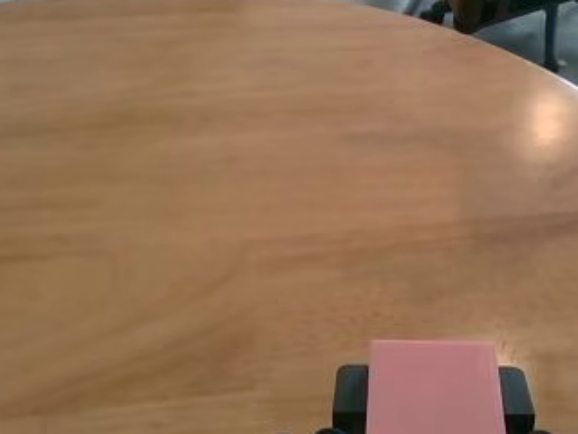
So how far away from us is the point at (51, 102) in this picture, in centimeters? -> About 39.6 centimetres.
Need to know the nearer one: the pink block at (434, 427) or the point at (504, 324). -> The pink block at (434, 427).
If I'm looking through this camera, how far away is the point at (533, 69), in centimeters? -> About 40.5 centimetres.
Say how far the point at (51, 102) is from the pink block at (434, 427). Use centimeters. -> About 31.3 centimetres.
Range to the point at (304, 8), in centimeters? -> About 45.9 centimetres.
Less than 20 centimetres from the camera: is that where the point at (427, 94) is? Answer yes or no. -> No.
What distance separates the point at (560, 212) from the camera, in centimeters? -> About 32.3 centimetres.
